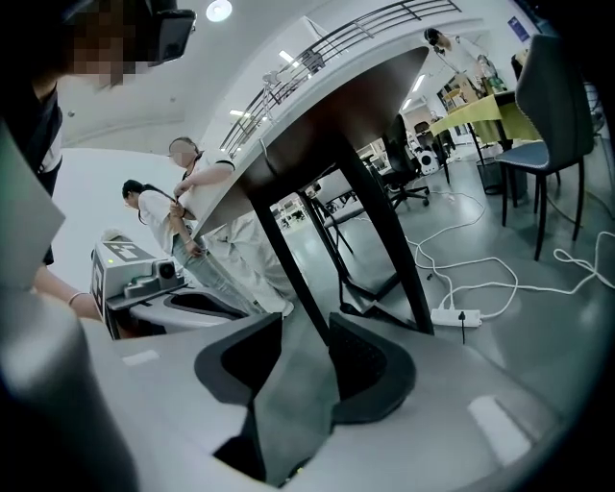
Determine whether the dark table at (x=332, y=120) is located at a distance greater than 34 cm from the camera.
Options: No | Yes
No
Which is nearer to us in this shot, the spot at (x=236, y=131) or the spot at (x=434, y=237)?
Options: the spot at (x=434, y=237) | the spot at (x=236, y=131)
the spot at (x=434, y=237)
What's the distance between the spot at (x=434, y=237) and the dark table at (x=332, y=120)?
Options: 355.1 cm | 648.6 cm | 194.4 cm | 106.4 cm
106.4 cm
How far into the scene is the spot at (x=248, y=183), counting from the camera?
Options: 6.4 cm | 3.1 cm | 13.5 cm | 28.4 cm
28.4 cm
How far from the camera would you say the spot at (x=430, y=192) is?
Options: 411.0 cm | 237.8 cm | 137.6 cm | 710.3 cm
137.6 cm
